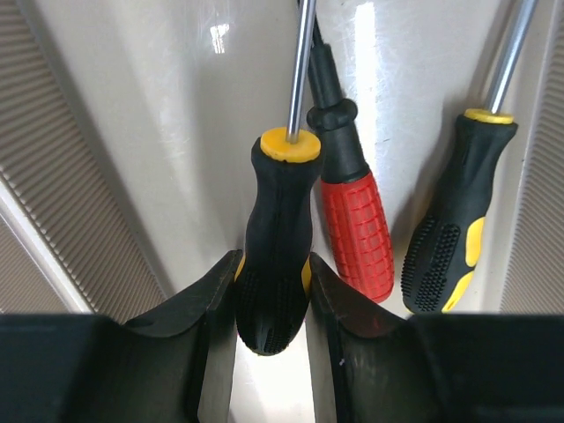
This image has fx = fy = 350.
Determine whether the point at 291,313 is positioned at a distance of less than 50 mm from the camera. No
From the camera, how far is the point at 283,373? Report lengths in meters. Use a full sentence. From where the picture was taken, the point at 283,373 is about 0.209 m away.
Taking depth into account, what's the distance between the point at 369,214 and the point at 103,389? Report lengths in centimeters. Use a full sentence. As the crow flies, the point at 369,214 to the point at 103,389 is 9.9 cm.
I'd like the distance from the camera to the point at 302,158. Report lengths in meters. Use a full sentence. From the lens, the point at 302,158 is about 0.092 m away.
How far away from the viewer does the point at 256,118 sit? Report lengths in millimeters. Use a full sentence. The z-distance from the camera to the point at 256,118 is 121 mm.
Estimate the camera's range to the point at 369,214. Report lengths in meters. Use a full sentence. From where the picture was taken, the point at 369,214 is about 0.120 m away.
